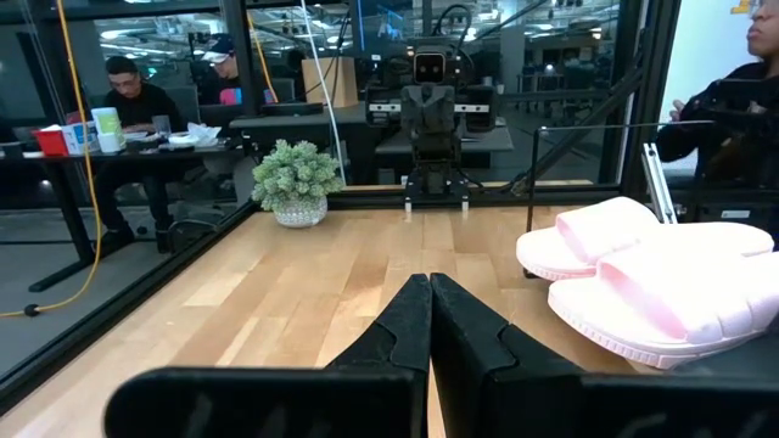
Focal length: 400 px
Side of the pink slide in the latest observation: right.
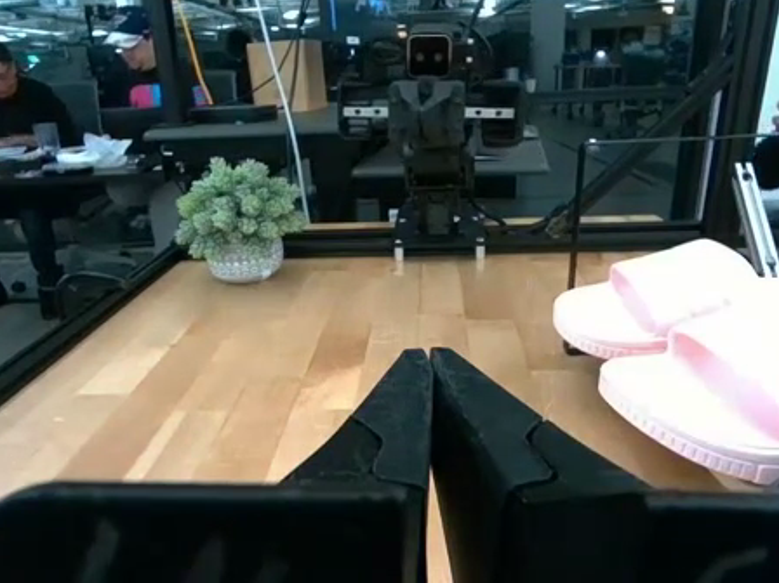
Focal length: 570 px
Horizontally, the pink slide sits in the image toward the right.
